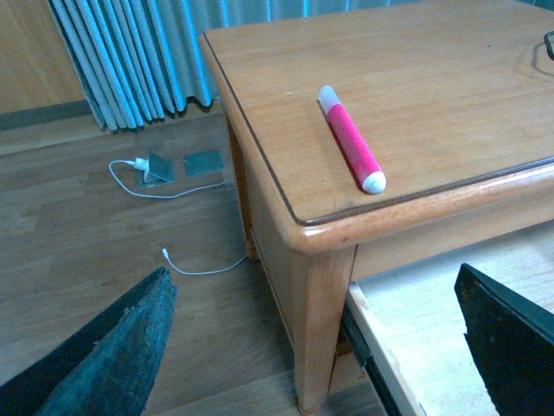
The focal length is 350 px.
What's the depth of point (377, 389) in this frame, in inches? 11.7
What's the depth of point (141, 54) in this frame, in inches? 43.7
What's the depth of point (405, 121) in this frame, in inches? 11.4
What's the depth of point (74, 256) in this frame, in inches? 34.3
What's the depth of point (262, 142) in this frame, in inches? 10.8
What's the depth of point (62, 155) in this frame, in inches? 46.0
